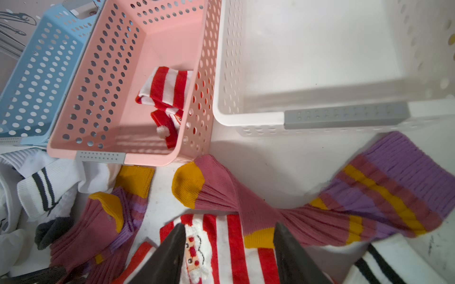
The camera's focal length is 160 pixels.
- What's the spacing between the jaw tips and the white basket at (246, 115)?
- 8.6 cm.
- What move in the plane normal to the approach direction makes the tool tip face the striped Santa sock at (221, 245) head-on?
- 0.8 cm to the left / 8.9 cm down.
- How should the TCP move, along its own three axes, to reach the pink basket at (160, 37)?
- 14.7 cm to the left / 12.0 cm up / 33.0 cm forward.
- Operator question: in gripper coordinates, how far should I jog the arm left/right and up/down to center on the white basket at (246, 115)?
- 1.5 cm to the right / 4.3 cm up.
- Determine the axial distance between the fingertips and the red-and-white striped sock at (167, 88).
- 16.9 cm.
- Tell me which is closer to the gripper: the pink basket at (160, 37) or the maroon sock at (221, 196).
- The maroon sock.
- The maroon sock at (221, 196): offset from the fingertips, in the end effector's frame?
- 0.9 cm to the left / 6.0 cm down / 8.6 cm forward.
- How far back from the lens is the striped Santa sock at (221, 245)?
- 17.7 cm.
